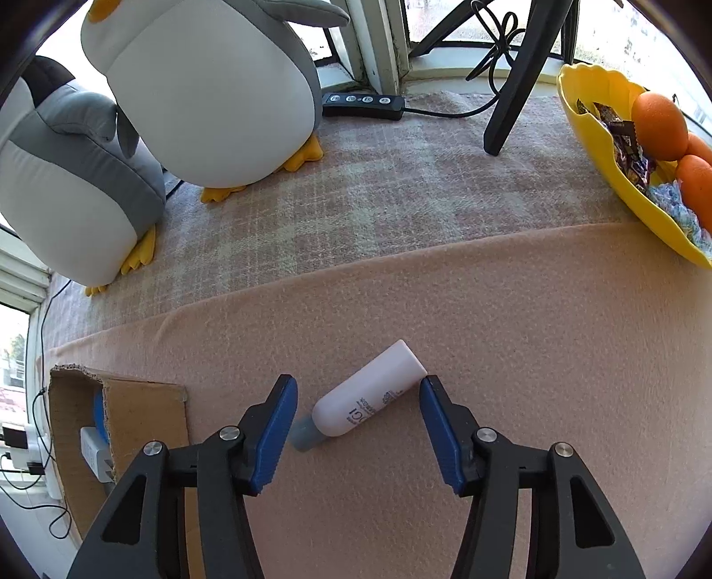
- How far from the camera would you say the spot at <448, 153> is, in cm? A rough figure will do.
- Its depth is about 16 cm.
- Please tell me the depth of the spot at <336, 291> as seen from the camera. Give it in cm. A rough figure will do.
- 15 cm from the camera.
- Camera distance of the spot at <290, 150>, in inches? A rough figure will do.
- It's roughly 6 in from the lens.
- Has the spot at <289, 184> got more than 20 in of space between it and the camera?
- no
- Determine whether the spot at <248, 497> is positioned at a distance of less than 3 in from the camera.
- no
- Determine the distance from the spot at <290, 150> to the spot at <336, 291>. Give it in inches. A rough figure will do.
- Somewhere around 4 in.
